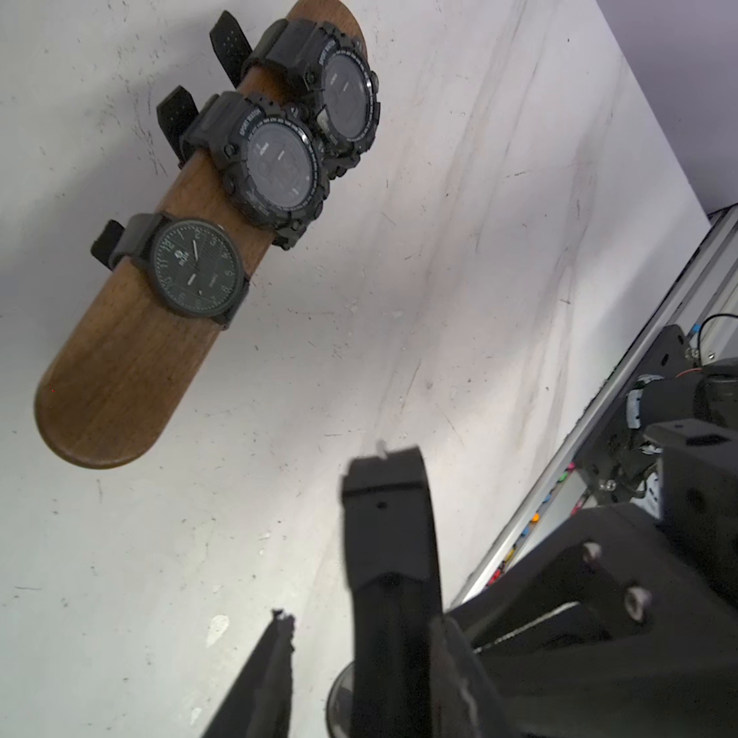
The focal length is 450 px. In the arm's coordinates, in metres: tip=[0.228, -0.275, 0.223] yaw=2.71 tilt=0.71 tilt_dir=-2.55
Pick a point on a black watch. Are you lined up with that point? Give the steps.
Black watch: pixel (186, 255)
Spot straight below the gripper: (235, 516)
Error right in the image ≈ -0.037 m
Error up in the image ≈ 0.118 m
Image right, in the arm's axes = (cos(yaw), sin(yaw)) = (cos(2.71), sin(2.71)) = (-0.908, 0.418)
Image up, in the arm's axes = (-sin(yaw), cos(yaw)) = (-0.418, -0.908)
Move = error right × image right + error up × image up = -0.037 × (-0.908, 0.418) + 0.118 × (-0.418, -0.908) = (-0.016, -0.123) m
Target = tip + move = (0.228, -0.275) + (-0.016, -0.123) = (0.212, -0.398) m
Length of the move = √((-0.016)² + (-0.123)²) = 0.124 m
Lined up (within 0.02 m)? 0.124 ≥ 0.02, so no
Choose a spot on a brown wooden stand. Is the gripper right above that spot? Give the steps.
Brown wooden stand: pixel (115, 382)
Spot straight below the gripper: (235, 516)
Error right in the image ≈ -0.061 m
Error up in the image ≈ 0.065 m
Image right, in the arm's axes = (cos(yaw), sin(yaw)) = (cos(2.71), sin(2.71)) = (-0.908, 0.418)
Image up, in the arm's axes = (-sin(yaw), cos(yaw)) = (-0.418, -0.908)
Move = error right × image right + error up × image up = -0.061 × (-0.908, 0.418) + 0.065 × (-0.418, -0.908) = (0.028, -0.085) m
Target = tip + move = (0.228, -0.275) + (0.028, -0.085) = (0.256, -0.360) m
Length of the move = √(0.028² + (-0.085)²) = 0.089 m
Lined up (within 0.02 m)? 0.089 ≥ 0.02, so no
